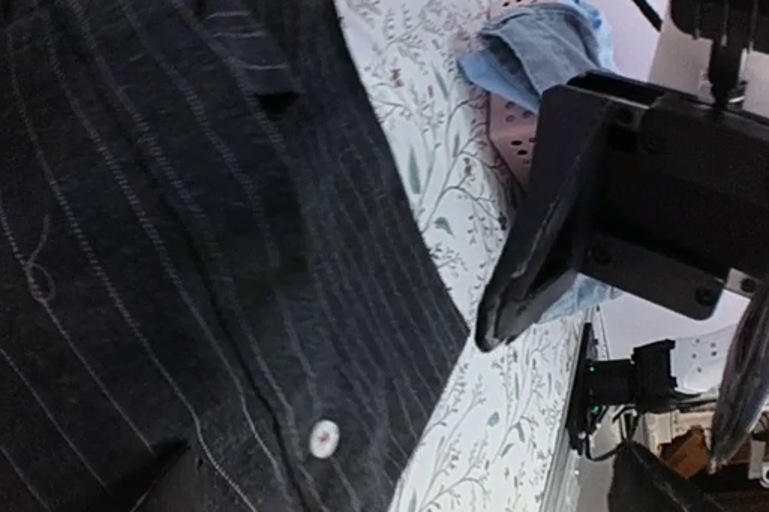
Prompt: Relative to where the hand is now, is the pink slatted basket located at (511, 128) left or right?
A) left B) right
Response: B) right

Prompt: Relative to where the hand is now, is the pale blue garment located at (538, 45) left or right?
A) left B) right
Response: B) right

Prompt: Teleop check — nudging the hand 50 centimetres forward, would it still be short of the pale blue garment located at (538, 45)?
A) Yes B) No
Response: B) No

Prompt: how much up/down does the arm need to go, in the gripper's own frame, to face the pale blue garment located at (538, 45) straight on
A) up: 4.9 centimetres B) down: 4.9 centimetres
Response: A) up: 4.9 centimetres

